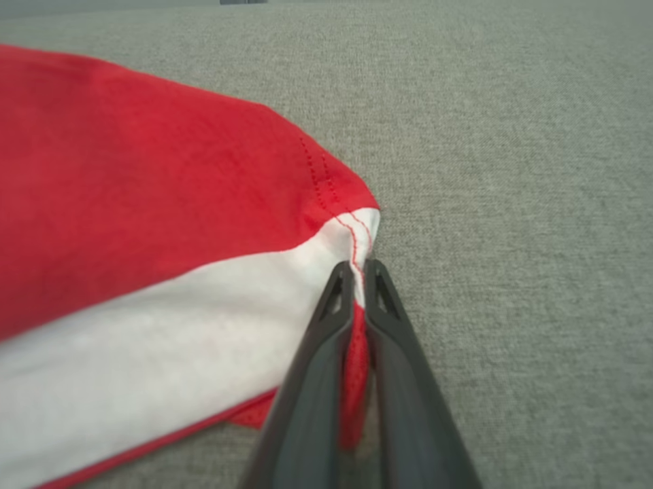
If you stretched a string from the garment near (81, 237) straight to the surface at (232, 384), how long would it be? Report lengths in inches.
2.5
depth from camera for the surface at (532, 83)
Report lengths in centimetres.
14.6
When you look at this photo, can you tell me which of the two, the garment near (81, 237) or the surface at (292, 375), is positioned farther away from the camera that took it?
garment near (81, 237)
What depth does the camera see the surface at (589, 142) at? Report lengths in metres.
0.122
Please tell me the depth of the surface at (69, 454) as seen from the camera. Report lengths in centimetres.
7.6
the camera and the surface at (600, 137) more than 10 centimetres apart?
yes
